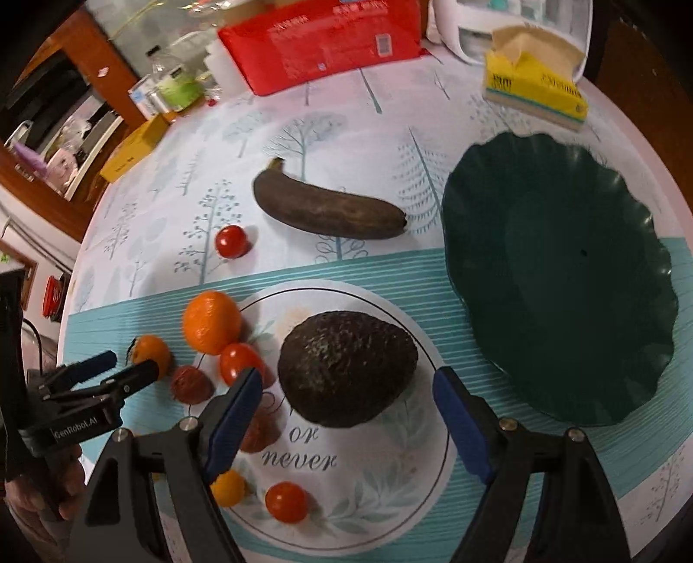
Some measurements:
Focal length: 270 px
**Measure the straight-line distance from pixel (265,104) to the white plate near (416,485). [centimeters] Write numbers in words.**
forty-six centimetres

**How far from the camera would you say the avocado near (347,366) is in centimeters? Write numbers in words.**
eleven centimetres

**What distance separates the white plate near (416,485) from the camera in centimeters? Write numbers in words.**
thirteen centimetres

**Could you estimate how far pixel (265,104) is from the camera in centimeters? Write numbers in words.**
thirty centimetres

